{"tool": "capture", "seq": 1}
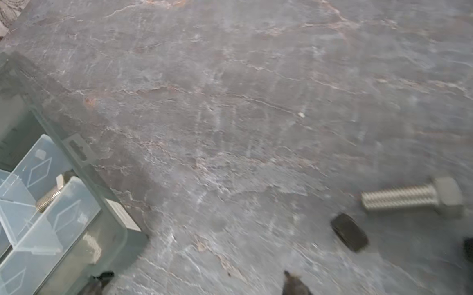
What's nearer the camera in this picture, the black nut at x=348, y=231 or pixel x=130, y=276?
The black nut at x=348, y=231
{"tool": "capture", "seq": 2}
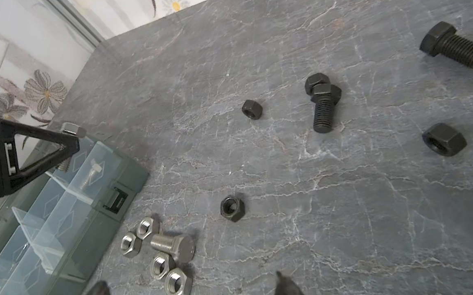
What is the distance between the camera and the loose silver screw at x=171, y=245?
27.4 centimeters
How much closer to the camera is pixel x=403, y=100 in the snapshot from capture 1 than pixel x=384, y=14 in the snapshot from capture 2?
8.1 centimeters
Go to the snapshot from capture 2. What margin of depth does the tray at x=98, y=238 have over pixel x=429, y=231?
10.7 centimeters
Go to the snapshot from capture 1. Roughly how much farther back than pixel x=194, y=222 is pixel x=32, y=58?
14.1 centimeters
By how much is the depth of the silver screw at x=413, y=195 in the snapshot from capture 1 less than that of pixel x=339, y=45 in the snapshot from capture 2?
11.3 centimeters
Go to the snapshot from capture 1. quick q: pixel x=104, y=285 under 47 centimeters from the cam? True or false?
True
